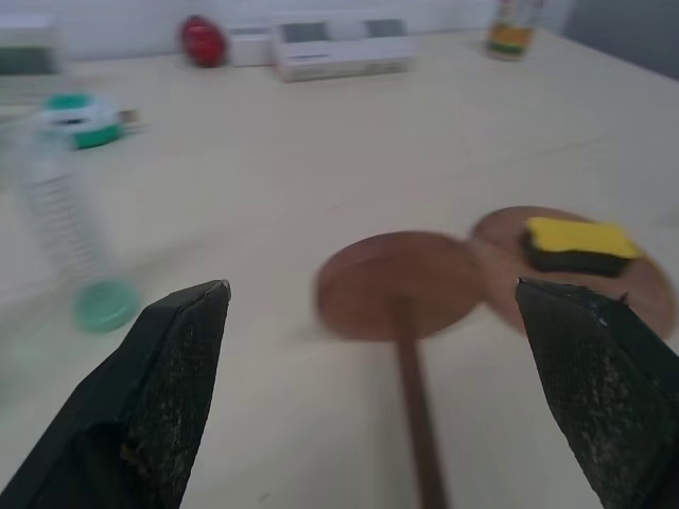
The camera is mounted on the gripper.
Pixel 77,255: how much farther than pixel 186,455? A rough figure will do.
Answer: 15 cm, approximately.
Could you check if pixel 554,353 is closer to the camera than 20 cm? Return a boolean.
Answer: true
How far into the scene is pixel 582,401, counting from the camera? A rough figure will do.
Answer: 7 cm.
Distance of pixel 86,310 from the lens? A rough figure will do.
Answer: I'd estimate 24 cm.
